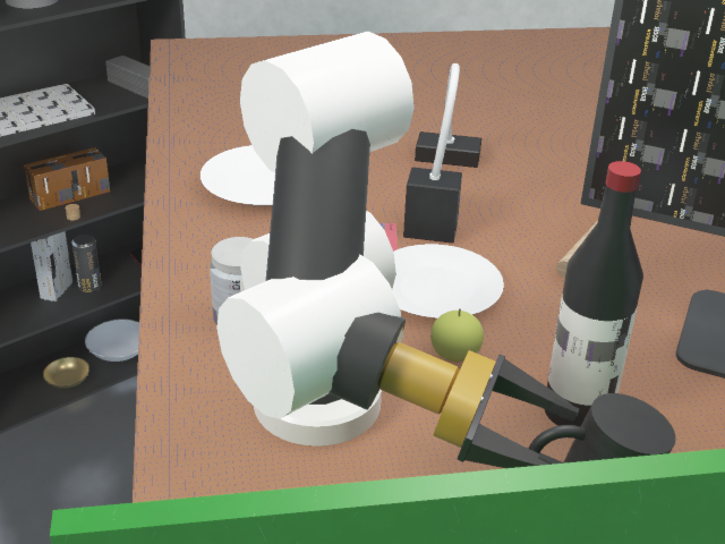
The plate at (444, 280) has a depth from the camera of 1337 millimeters.
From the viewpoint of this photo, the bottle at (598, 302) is 1013 millimeters away.
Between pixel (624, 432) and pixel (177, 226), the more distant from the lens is pixel (177, 226).
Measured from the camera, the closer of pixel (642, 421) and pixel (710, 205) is pixel (642, 421).
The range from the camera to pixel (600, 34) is 2121 millimeters.
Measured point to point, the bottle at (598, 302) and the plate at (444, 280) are 349 millimeters apart.
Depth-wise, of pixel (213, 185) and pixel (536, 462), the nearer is pixel (536, 462).
